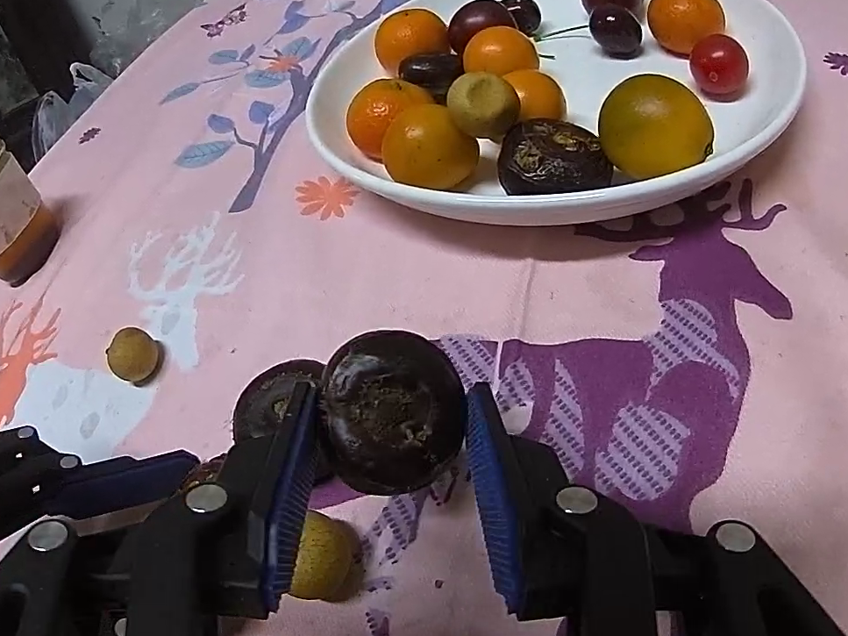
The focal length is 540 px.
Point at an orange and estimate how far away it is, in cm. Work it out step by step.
Pixel: (378, 101)
Endpoints: (353, 141), (408, 82)
Size in the image = √((408 − 353)² + (141 − 82)²) = 81 px
True size ≈ 3.7 cm
Distance = focal length × true size ÷ size in the image = 540 × 3.7 ÷ 81 = 24.7 cm
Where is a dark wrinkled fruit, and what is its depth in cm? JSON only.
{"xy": [392, 394], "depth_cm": 11.3}
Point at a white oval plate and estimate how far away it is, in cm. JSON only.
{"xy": [773, 30], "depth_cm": 20.0}
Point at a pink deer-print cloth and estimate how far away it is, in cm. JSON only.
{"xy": [840, 351], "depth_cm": 12.5}
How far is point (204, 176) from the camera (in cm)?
32.7
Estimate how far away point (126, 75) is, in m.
0.543
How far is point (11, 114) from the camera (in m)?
1.425
